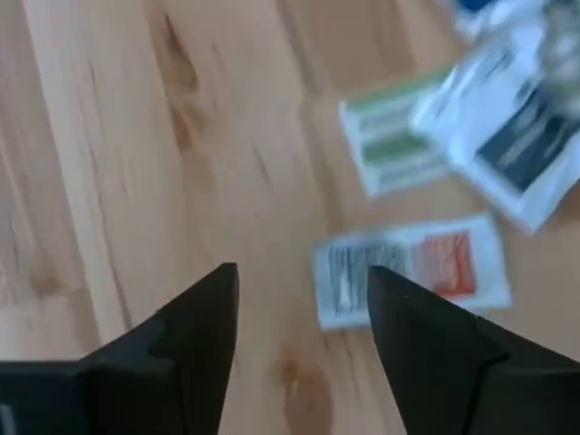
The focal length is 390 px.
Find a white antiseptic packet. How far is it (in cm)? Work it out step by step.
Position in the image: (445, 254)
Endpoints: (315, 287), (503, 260)
Apparent size = sqrt((503 - 315)^2 + (287 - 260)^2) = 190 px
Physical size: about 6.2 cm
Depth = focal length * physical size / apparent size = 390 * 6.2 / 190 = 12.7 cm
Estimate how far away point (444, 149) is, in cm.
12.8
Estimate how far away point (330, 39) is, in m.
0.134
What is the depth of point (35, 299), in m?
0.138
